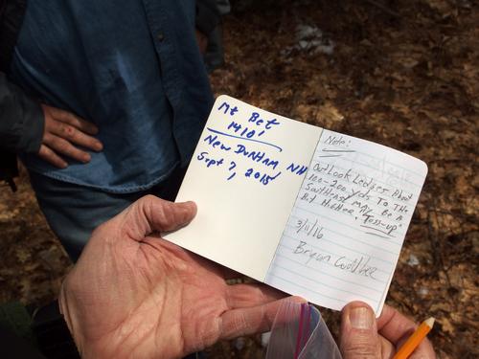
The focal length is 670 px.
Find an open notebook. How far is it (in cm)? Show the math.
Position in the image: (298, 205)
Endpoints: (191, 165), (401, 243)
Apparent size = √((401 − 191)² + (243 − 165)²) = 224 px
Real size ≈ 16.2 cm
Depth = focal length × real size ÷ apparent size = 670 × 16.2 ÷ 224 = 48.5 cm
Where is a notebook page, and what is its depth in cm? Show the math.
Position in the image: (244, 184)
Endpoints: (223, 264), (265, 111)
Apparent size = √((265 − 223)² + (264 − 111)²) = 159 px
Real size ≈ 11.8 cm
Depth = focal length × real size ÷ apparent size = 670 × 11.8 ÷ 159 = 49.7 cm
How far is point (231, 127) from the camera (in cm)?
50.2
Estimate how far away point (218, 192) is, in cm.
49.5
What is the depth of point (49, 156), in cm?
53.4
